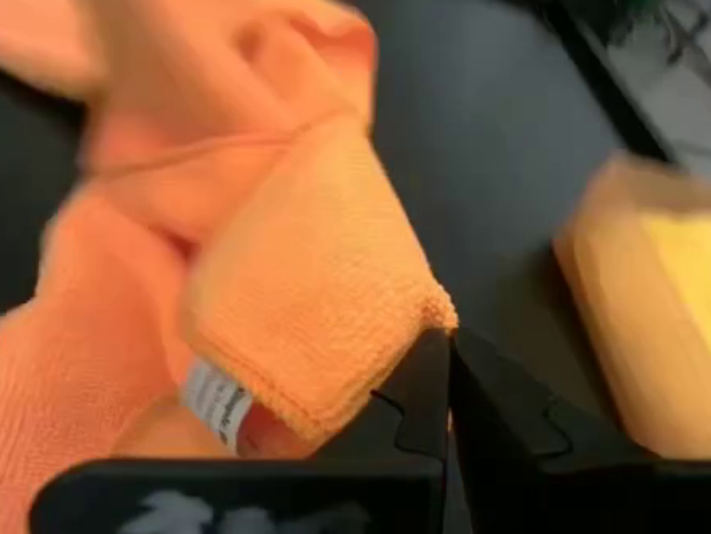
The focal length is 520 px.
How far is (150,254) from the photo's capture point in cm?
20.2

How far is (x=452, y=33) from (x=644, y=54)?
10.748ft

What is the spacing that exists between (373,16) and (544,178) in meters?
0.184

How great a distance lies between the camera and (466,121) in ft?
1.241

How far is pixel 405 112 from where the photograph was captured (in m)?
0.354

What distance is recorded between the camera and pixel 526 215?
345 millimetres

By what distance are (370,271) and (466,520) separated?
14.4cm

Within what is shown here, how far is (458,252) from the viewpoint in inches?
11.76

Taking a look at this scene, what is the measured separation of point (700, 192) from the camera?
13.17 inches

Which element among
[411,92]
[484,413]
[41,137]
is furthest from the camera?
[411,92]

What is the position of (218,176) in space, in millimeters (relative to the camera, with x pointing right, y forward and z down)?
(-52, 204, -35)

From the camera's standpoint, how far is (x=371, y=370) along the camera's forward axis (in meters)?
0.104

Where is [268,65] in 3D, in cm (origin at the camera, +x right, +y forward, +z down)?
(-4.7, 28.8, -11.0)

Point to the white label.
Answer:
[215,402]

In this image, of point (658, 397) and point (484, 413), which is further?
point (658, 397)

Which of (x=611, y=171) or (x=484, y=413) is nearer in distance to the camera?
(x=484, y=413)

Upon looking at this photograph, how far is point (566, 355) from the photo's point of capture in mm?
286

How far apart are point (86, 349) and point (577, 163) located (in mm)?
376
